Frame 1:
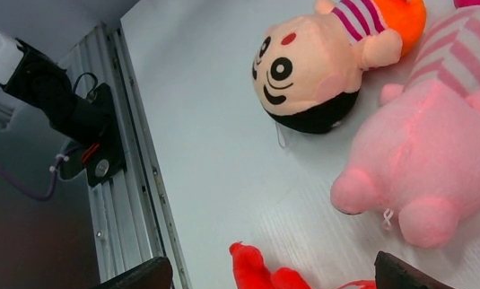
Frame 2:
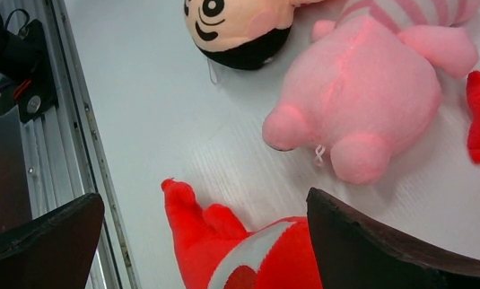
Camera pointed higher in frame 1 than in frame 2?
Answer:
yes
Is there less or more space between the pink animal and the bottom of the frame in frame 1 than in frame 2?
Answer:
less
